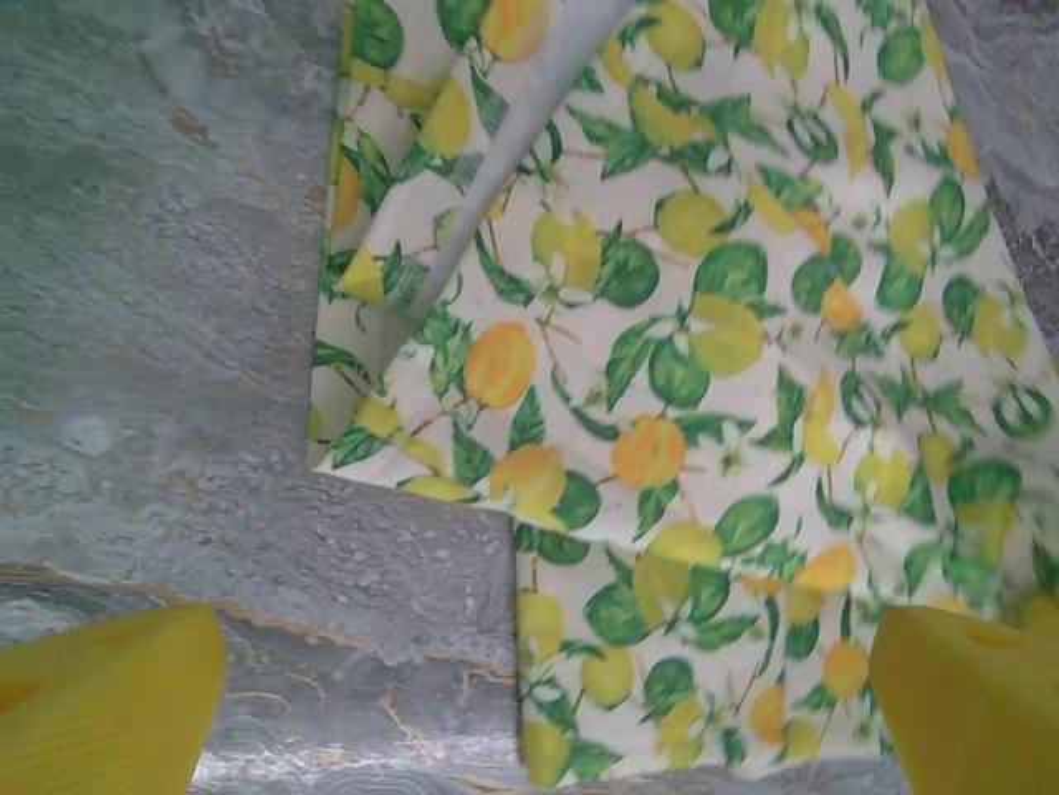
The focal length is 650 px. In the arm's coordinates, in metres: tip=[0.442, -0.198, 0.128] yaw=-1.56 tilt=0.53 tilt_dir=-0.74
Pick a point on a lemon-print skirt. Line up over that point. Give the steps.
Lemon-print skirt: at (725, 346)
Spot straight below the gripper: (411, 495)
Gap right in the picture: about 0.088 m
Gap up in the picture: about 0.043 m
Picture right, in the arm's axes = (cos(yaw), sin(yaw)) = (cos(-1.56), sin(-1.56)) = (0.011, -1.000)
Picture up, in the arm's axes = (-sin(yaw), cos(yaw)) = (1.000, 0.011)
Move = gap right * picture right + gap up * picture up = 0.088 * (0.011, -1.000) + 0.043 * (1.000, 0.011) = (0.044, -0.088) m
Goal = tip + move = (0.442, -0.198) + (0.044, -0.088) = (0.486, -0.286) m
Distance to move = sqrt(0.044^2 + (-0.088)^2) = 0.098 m
Lined up before the move (within 0.02 m)? 0.098 >= 0.02, so no
